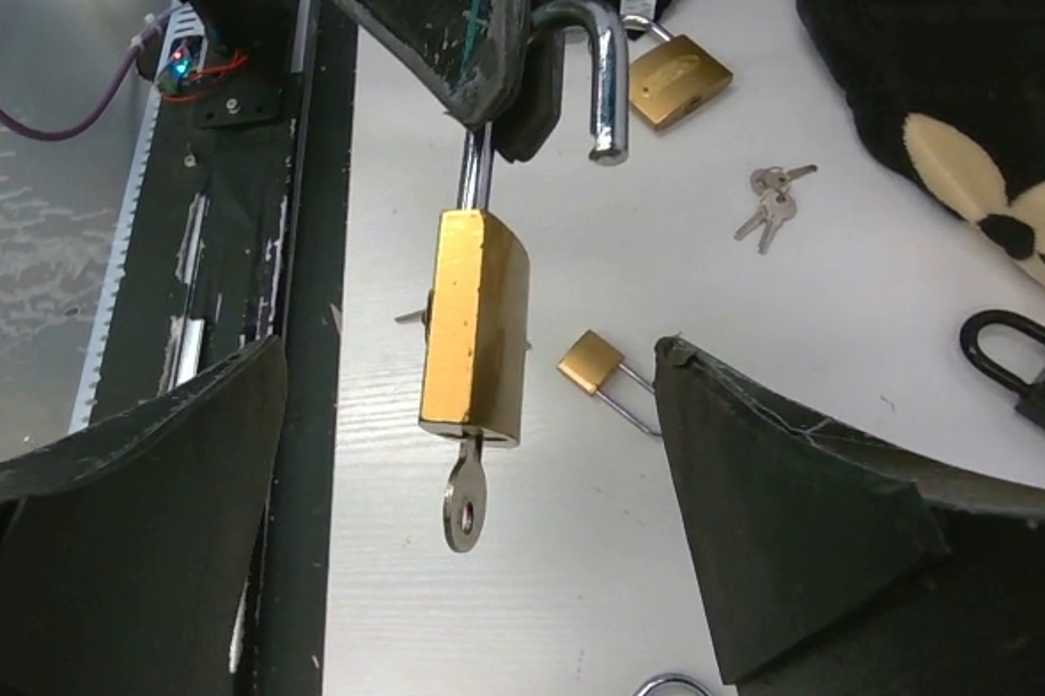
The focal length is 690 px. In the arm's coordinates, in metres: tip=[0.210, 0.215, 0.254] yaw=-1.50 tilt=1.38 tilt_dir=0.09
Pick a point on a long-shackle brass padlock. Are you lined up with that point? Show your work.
Long-shackle brass padlock: pixel (475, 314)
Spot straight below the gripper: (469, 351)
Offset right in the picture ≈ 0.005 m
Offset up in the picture ≈ -0.005 m (measured parallel to the ground, though from here the point appears above the landing spot)
Picture right, in the arm's axes = (cos(yaw), sin(yaw)) = (cos(-1.50), sin(-1.50)) = (0.071, -0.997)
Picture up, in the arm's axes = (-sin(yaw), cos(yaw)) = (0.997, 0.071)
Move = offset right × picture right + offset up × picture up = 0.005 × (0.071, -0.997) + (-0.005) × (0.997, 0.071) = (-0.005, -0.005) m
Target = tip + move = (0.210, 0.215) + (-0.005, -0.005) = (0.205, 0.210) m
Distance to move = √((-0.005)² + (-0.005)²) = 0.007 m
Lined up (within 0.02 m)? 0.007 < 0.02, so yes
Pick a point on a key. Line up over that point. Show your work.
Key: pixel (767, 177)
Spot straight below the gripper: (469, 351)
Offset right in the picture ≈ 0.157 m
Offset up in the picture ≈ 0.199 m
Picture right, in the arm's axes = (cos(yaw), sin(yaw)) = (cos(-1.50), sin(-1.50)) = (0.071, -0.997)
Picture up, in the arm's axes = (-sin(yaw), cos(yaw)) = (0.997, 0.071)
Move = offset right × picture right + offset up × picture up = 0.157 × (0.071, -0.997) + 0.199 × (0.997, 0.071) = (0.210, -0.142) m
Target = tip + move = (0.210, 0.215) + (0.210, -0.142) = (0.420, 0.073) m
Distance to move = √(0.210² + (-0.142)²) = 0.254 m
Lined up before moving (within 0.02 m)? 0.254 ≥ 0.02, so no
